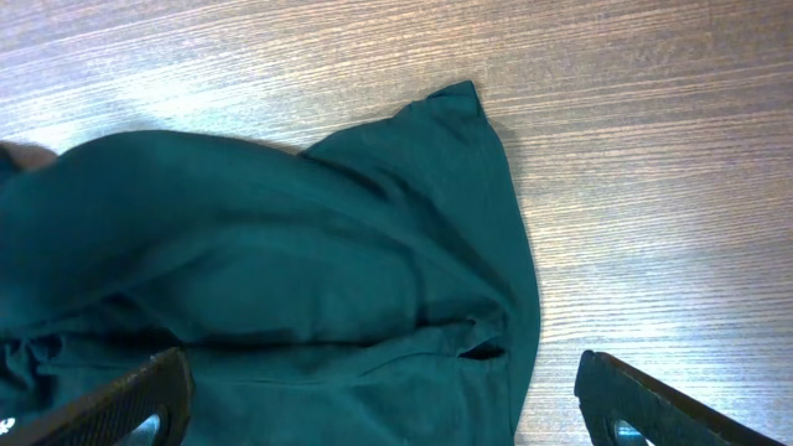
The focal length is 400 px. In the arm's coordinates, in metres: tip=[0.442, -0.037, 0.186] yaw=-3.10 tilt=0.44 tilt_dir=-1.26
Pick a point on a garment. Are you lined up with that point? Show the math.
Garment: pixel (326, 265)
Going straight down, the gripper lands at: (428, 269)
Offset right in the picture: about -0.075 m
Offset up in the picture: about 0.001 m
Picture right, in the arm's axes = (cos(yaw), sin(yaw)) = (cos(-3.10), sin(-3.10)) = (-0.999, -0.042)
Picture up, in the arm's axes = (-sin(yaw), cos(yaw)) = (0.042, -0.999)
Move = offset right * picture right + offset up * picture up = -0.075 * (-0.999, -0.042) + 0.001 * (0.042, -0.999) = (0.075, 0.002) m
Goal = tip + move = (0.442, -0.037) + (0.075, 0.002) = (0.517, -0.035) m
Distance to move = sqrt(0.075^2 + 0.002^2) = 0.075 m
Lined up (within 0.02 m)? 0.075 >= 0.02, so no
